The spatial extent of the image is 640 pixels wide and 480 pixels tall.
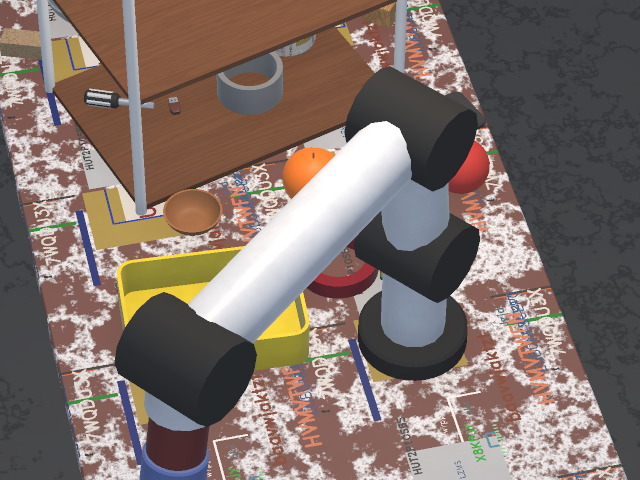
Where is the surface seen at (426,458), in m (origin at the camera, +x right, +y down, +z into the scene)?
(0.132, 0.271, 3.390)

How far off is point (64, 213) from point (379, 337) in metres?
0.486

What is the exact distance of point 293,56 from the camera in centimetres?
385.6

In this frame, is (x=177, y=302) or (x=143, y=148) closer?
(x=177, y=302)

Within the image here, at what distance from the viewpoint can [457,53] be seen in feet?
12.713

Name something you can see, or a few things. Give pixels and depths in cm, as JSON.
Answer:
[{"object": "box", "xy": [21, 44], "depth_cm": 384.2}]

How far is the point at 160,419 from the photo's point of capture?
9.929 feet

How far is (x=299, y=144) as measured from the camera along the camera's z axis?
375.0cm

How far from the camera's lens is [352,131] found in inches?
125.51

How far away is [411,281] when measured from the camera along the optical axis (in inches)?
131.51

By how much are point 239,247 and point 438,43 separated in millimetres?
526

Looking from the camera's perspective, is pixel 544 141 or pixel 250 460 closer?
pixel 250 460

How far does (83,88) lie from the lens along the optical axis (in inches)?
150.00

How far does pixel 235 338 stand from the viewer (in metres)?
2.981

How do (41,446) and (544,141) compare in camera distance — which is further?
(544,141)

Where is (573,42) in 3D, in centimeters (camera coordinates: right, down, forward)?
(46.9, -36.5, 505.0)

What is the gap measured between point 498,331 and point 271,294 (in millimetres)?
572

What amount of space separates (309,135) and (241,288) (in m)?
0.758
